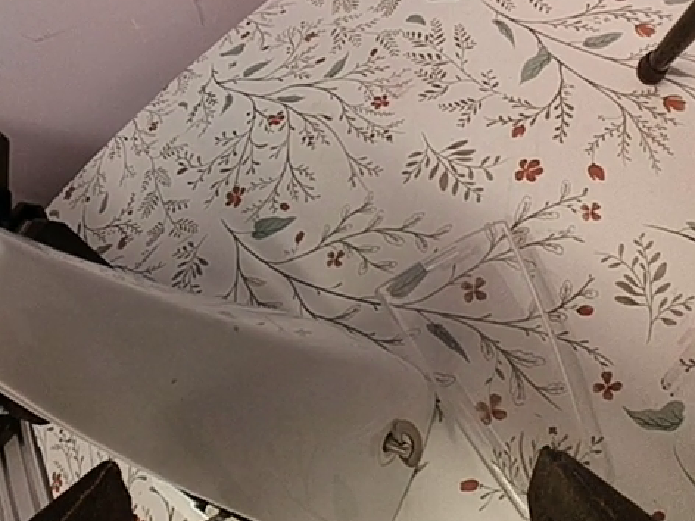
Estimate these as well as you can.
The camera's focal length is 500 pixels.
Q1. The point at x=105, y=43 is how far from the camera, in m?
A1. 0.500 metres

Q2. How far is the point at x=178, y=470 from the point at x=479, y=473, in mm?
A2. 143 millimetres

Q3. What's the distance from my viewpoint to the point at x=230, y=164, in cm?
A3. 38.4 centimetres

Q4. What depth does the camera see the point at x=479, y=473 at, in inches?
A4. 8.1 inches

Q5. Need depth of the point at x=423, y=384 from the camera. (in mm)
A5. 224 millimetres

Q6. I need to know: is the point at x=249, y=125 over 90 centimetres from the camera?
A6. no

